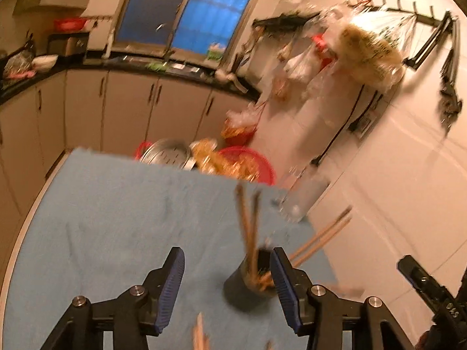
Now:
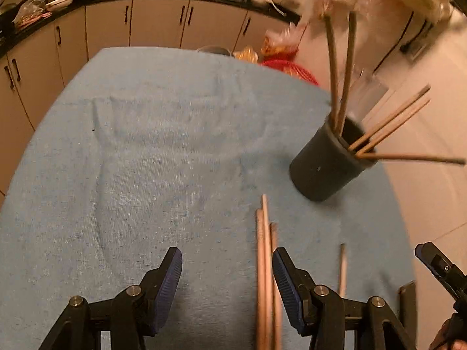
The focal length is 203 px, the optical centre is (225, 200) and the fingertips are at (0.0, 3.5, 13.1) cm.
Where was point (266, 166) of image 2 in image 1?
[203, 290]
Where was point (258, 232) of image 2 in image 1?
[194, 343]
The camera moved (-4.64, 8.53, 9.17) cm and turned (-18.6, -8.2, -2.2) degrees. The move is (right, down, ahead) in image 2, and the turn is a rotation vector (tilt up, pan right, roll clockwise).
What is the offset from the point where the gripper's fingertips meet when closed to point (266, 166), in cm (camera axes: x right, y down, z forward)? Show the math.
Same point in image 1: (203, 290)
Lens distortion: too large to triangulate
Depth by eye ≈ 25.6 cm
Right of the camera = (x − centre x) × depth / focal length = (266 − 225) × 25.6 / 203 = 5.2 cm
Down from the camera = (y − centre y) × depth / focal length = (166 − 200) × 25.6 / 203 = -4.3 cm
Offset = (right, down, depth) − fingertips = (5.2, -4.3, 25.6) − (0.0, 3.5, 13.1) = (5.2, -7.8, 12.5) cm
Between the fingers? no
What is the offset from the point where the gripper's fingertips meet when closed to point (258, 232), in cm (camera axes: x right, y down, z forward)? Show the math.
Same point in image 1: (194, 343)
Lens distortion: too large to triangulate
Depth by eye ≈ 20.8 cm
Right of the camera = (x − centre x) × depth / focal length = (258 − 225) × 20.8 / 203 = 3.4 cm
Down from the camera = (y − centre y) × depth / focal length = (232 − 200) × 20.8 / 203 = 3.3 cm
Offset = (right, down, depth) − fingertips = (3.4, 3.3, 20.8) − (0.0, 3.5, 13.1) = (3.4, -0.2, 7.7) cm
Between the fingers? no
